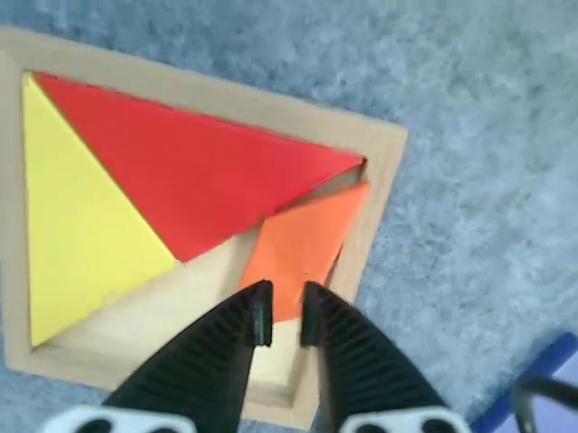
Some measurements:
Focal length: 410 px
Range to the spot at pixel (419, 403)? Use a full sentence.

Looking through the camera, the spot at pixel (419, 403) is about 0.081 metres away.

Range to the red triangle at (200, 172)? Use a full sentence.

Looking through the camera, the red triangle at (200, 172) is about 0.124 metres away.

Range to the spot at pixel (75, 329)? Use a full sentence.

Looking through the camera, the spot at pixel (75, 329) is about 0.153 metres away.

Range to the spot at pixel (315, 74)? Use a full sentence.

Looking through the camera, the spot at pixel (315, 74) is about 0.122 metres away.

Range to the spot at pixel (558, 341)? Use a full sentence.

Looking through the camera, the spot at pixel (558, 341) is about 0.153 metres away.

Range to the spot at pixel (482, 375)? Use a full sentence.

Looking through the camera, the spot at pixel (482, 375) is about 0.162 metres away.

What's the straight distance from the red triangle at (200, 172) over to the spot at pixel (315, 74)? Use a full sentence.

The spot at pixel (315, 74) lies at a distance from the red triangle at (200, 172) of about 0.046 metres.

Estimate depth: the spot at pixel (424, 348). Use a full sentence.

In this image, the depth of the spot at pixel (424, 348) is roughly 0.158 metres.

